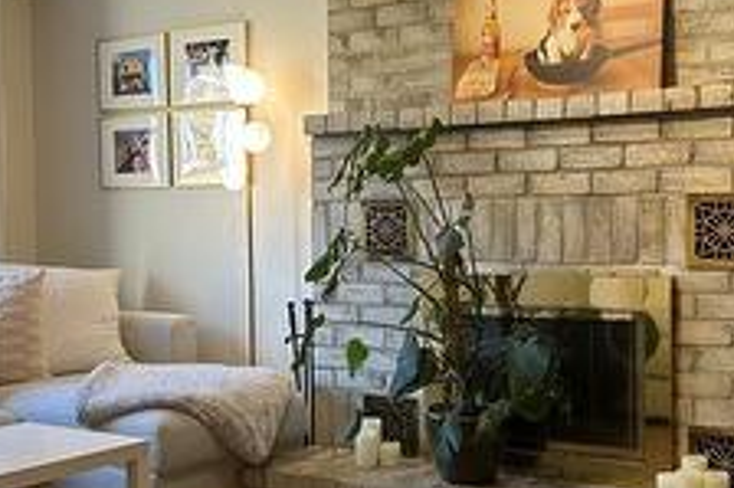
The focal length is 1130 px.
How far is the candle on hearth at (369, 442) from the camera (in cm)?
388.7
